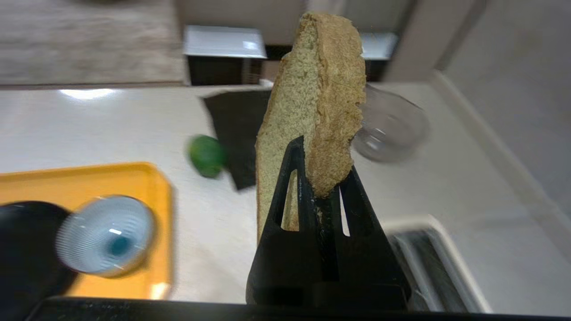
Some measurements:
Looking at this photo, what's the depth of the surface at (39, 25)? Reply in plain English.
About 197.3 cm from the camera.
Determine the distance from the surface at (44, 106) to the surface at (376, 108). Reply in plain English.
My estimate is 70.7 cm.
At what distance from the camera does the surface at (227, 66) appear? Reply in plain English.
That's 174.7 cm.
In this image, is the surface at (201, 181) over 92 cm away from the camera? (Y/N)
N
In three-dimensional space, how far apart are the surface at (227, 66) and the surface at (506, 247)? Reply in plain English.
That's roughly 160.5 cm.
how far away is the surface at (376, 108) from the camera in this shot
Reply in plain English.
Maybe 65.5 cm.
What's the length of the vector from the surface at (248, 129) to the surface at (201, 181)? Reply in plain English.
Just about 16.5 cm.
